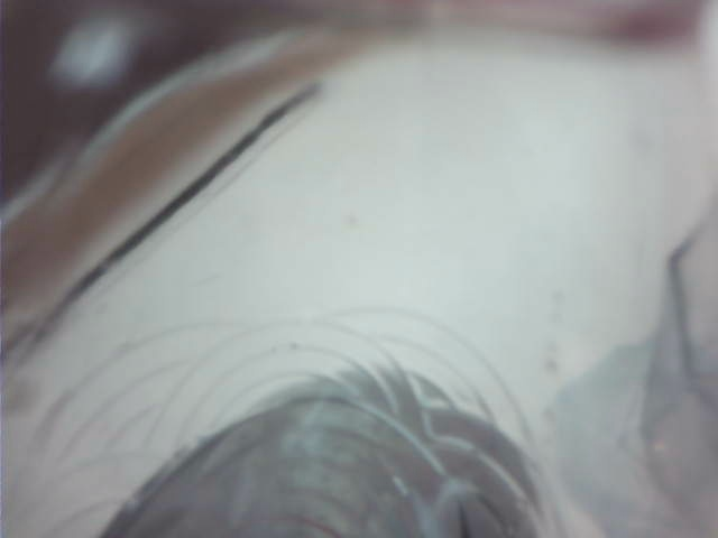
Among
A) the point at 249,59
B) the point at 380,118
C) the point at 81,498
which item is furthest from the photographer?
the point at 249,59

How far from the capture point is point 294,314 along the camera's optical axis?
0.271 meters

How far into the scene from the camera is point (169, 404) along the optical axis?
10.38 inches

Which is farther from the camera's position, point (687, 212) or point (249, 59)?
point (249, 59)

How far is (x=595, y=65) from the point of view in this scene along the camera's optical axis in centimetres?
30.5

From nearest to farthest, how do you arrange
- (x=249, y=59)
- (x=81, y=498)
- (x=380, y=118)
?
(x=81, y=498) < (x=380, y=118) < (x=249, y=59)

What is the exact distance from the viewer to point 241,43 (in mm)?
448

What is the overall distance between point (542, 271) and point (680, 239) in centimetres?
6.0

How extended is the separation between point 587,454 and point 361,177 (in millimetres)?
194

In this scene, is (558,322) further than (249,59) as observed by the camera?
No

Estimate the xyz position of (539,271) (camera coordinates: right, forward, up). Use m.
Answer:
(0.080, 0.241, -0.001)

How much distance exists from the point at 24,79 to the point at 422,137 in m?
0.288

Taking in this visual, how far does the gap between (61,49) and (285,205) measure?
21.8cm

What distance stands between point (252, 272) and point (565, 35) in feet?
0.814

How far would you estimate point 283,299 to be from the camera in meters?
0.279

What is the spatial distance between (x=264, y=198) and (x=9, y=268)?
0.203 metres

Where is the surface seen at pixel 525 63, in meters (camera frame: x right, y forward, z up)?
(0.100, 0.324, 0.131)

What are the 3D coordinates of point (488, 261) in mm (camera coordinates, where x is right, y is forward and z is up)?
(59, 252, 4)

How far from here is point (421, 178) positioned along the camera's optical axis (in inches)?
11.70

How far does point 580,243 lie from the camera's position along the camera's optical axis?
242mm

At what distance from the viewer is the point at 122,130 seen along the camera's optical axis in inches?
16.85

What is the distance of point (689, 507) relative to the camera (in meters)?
0.173

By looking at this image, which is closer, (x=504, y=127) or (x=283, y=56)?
(x=504, y=127)
